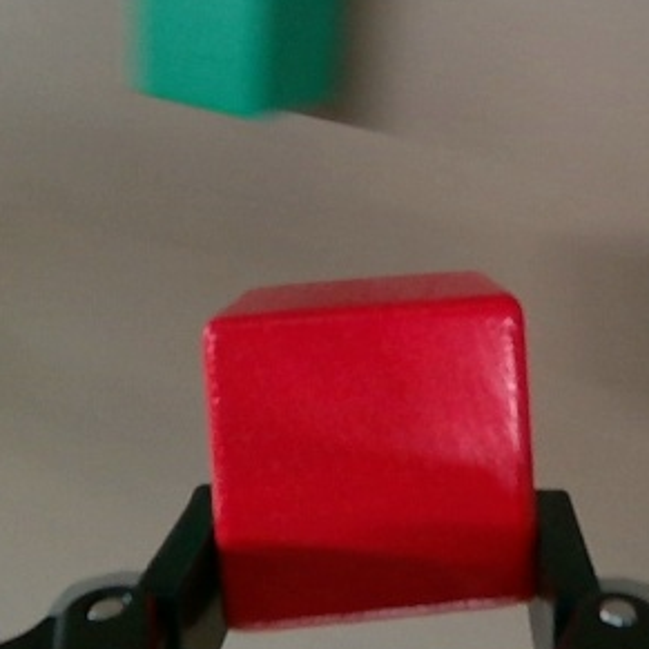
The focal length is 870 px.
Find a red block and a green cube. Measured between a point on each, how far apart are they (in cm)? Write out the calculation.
Red block: at (369, 407), depth ≈ 13.1 cm
Green cube: at (235, 18), depth ≈ 25.7 cm
Gap in the image plane ≈ 10.3 cm
Depth gap = 25.7 − 13.1 = 12.6 cm
Straight-line distance = √(gap in the image plane² + depth gap²) = √(10.3² + 12.6²) = 16.3 cm
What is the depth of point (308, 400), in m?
0.130
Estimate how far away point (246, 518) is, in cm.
13.1
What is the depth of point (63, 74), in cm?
35.5
